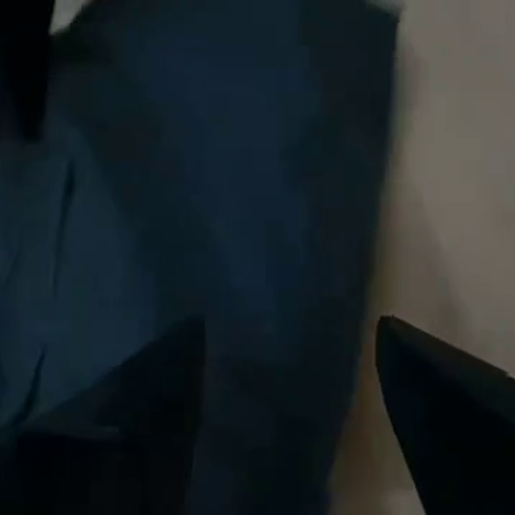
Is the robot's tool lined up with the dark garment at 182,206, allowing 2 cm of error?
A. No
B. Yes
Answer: A.
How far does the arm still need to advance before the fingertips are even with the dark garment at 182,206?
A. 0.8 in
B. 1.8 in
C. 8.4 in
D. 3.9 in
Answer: D.
